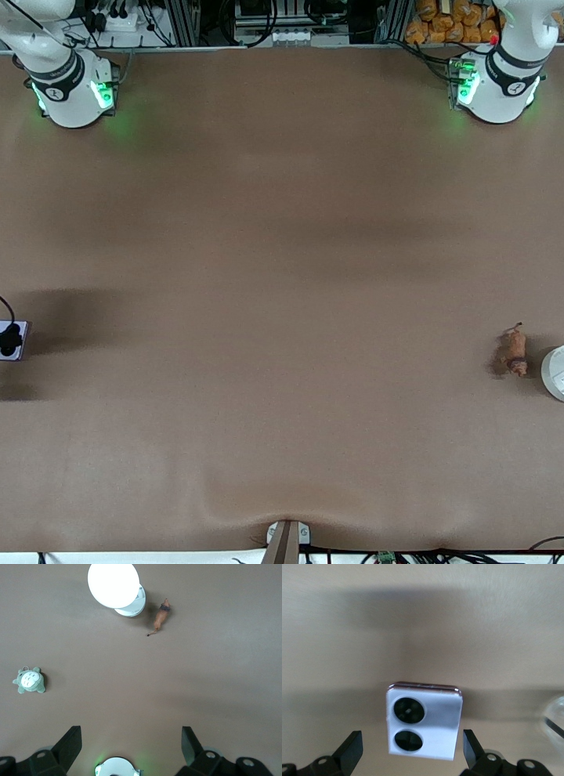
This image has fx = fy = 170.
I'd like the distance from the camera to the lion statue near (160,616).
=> The camera is 55 cm from the lion statue near (160,616).
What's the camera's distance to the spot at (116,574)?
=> 38 cm, roughly.
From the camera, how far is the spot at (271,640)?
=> 61 cm.
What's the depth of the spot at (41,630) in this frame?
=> It's 63 cm away.
